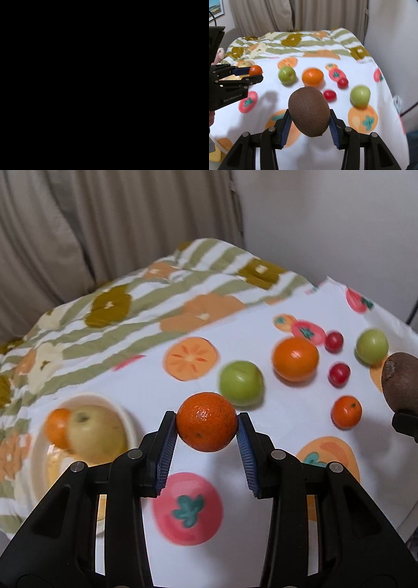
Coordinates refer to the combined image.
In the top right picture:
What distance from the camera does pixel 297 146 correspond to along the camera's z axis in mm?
159

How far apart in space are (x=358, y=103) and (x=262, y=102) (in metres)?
0.26

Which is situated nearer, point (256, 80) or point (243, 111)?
point (256, 80)

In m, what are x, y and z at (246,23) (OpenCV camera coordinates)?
(-1.130, -1.091, 0.979)

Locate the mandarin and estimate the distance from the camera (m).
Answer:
(255, 70), 0.171 m

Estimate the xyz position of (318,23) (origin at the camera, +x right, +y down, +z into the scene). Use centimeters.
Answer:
(8.7, -87.7, 110.0)

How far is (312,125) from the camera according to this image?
0.09m

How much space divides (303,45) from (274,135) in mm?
836

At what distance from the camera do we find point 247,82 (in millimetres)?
129

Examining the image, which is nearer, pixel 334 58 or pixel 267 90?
pixel 267 90

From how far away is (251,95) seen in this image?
248 mm

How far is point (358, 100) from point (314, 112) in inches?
5.91

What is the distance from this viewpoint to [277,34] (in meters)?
1.04

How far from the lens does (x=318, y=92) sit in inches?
4.31

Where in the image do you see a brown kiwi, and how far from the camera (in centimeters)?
[309, 113], 9.1 centimeters

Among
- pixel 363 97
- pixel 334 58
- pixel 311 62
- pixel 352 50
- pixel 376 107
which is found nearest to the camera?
pixel 363 97

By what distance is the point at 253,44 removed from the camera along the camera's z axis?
3.305 feet

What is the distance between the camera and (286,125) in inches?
3.27

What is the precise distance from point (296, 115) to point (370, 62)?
1.202 feet
